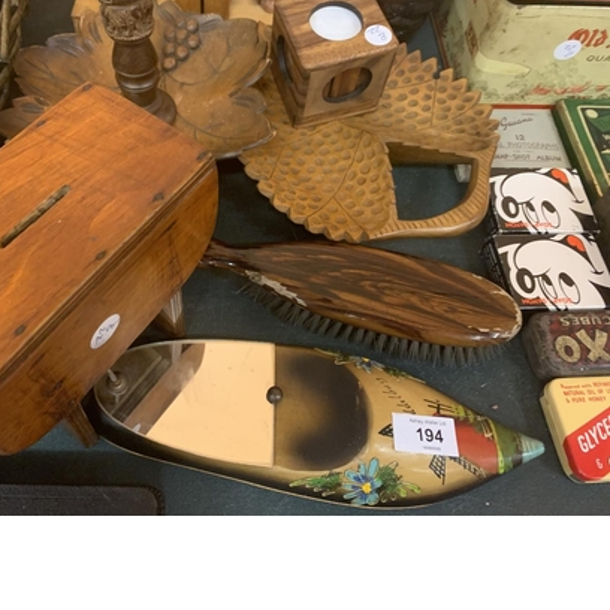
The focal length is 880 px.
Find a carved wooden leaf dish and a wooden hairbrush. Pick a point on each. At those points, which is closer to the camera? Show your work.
Carved wooden leaf dish: pixel (187, 82), depth: about 65.0 cm
Wooden hairbrush: pixel (376, 296), depth: about 57.7 cm
Compare the depths: 57.7 < 65.0
Answer: wooden hairbrush
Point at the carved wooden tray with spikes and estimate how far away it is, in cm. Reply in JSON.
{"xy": [368, 153], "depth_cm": 63.7}
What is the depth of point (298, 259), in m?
0.588
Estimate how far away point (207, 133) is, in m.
0.629
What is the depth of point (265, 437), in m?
0.561
